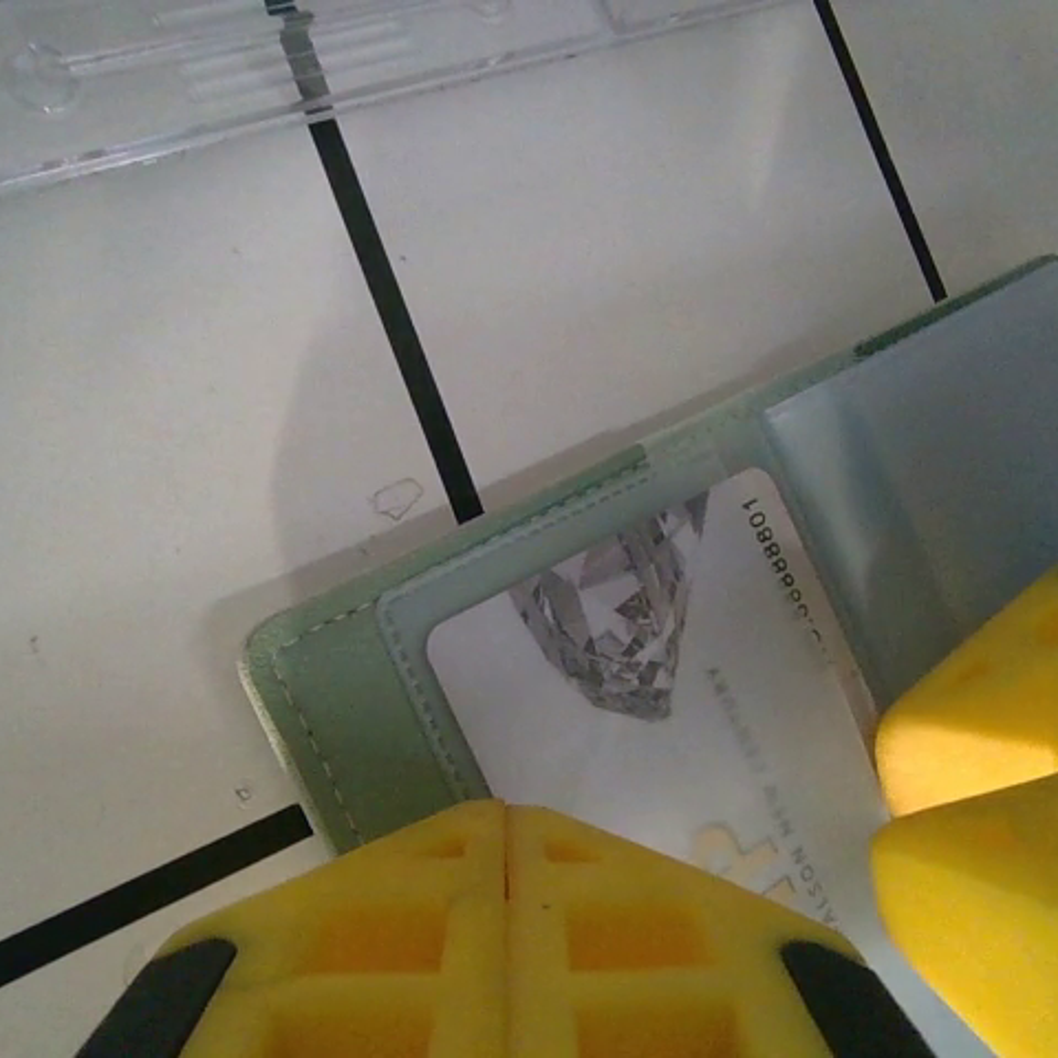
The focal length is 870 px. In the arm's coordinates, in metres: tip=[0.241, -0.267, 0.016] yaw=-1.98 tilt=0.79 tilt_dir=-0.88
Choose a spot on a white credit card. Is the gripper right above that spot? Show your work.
White credit card: at (666, 684)
Spot straight below the gripper: (467, 842)
Offset right in the image ≈ 0.023 m
Offset up in the image ≈ 0.018 m
Image right, in the arm's axes = (cos(yaw), sin(yaw)) = (cos(-1.98), sin(-1.98)) = (-0.398, -0.917)
Image up, in the arm's axes = (-sin(yaw), cos(yaw)) = (0.917, -0.398)
Move = offset right · image right + offset up · image up = 0.023 · (-0.398, -0.917) + 0.018 · (0.917, -0.398) = (0.007, -0.028) m
New position = tip + move = (0.241, -0.267) + (0.007, -0.028) = (0.248, -0.295) m
Length of the move = √(0.007² + (-0.028)²) = 0.029 m
Lined up (within 0.02 m)? 0.029 ≥ 0.02, so no
